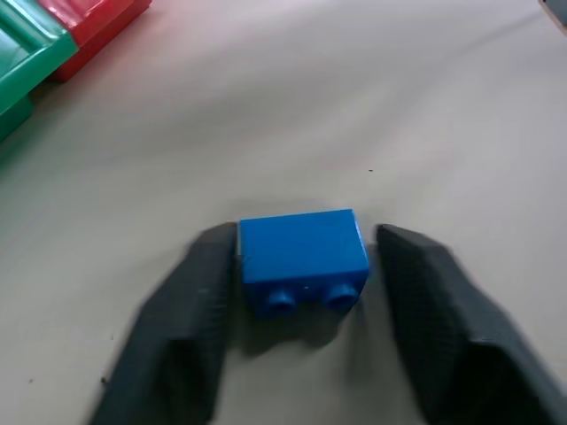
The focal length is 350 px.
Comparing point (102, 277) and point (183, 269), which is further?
point (102, 277)

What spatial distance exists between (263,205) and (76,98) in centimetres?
12.1

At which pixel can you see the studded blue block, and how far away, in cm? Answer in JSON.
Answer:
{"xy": [303, 257], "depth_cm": 8.8}

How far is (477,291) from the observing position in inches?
2.72

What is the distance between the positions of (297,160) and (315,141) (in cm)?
1.4

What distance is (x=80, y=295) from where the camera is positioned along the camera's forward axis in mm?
102

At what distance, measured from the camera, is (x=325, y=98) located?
15.6 centimetres

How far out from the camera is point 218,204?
0.117 metres

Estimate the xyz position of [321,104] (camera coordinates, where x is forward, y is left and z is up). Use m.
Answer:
(0.154, -0.017, 0.048)

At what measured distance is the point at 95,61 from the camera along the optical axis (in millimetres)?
188

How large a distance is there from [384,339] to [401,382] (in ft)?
0.034

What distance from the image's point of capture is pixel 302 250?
0.294ft

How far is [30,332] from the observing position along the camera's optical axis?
3.79 inches

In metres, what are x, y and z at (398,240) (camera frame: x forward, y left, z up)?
(0.091, -0.030, -0.007)

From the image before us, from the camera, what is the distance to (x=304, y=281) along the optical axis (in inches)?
3.42

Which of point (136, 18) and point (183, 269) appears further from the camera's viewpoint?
point (136, 18)

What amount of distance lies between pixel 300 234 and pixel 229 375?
0.039m

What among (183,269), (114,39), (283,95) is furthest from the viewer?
(114,39)
